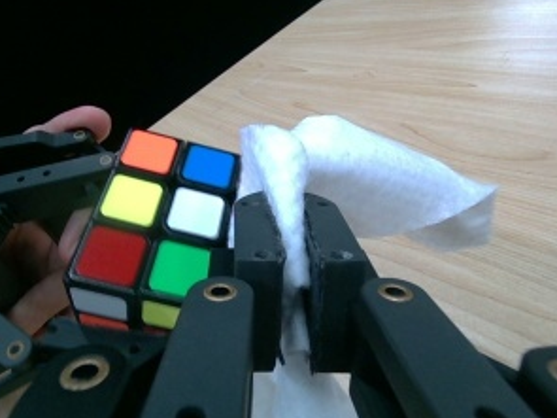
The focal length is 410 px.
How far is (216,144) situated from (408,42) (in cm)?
21.0

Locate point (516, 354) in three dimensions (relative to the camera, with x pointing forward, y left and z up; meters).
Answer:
(0.177, -0.098, -0.060)

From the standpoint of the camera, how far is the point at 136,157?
0.134m

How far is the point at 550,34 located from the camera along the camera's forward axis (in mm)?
330

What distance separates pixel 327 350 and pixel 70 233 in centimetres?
13.3

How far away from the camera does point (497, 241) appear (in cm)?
21.7

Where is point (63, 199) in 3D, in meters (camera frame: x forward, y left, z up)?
(0.163, 0.089, 0.004)

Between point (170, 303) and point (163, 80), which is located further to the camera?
point (163, 80)

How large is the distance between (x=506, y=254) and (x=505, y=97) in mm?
139

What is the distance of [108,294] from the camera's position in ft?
0.367

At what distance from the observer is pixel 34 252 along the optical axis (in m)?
0.175

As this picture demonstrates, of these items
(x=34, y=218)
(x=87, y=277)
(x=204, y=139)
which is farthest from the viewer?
(x=204, y=139)

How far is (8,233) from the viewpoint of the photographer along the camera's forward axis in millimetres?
157

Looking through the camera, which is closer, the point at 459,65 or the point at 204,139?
the point at 459,65

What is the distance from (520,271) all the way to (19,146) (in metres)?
0.232

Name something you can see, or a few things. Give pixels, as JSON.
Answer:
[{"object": "white wipe", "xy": [359, 176]}]

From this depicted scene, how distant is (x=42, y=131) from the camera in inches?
6.67

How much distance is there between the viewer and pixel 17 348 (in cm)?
11.7
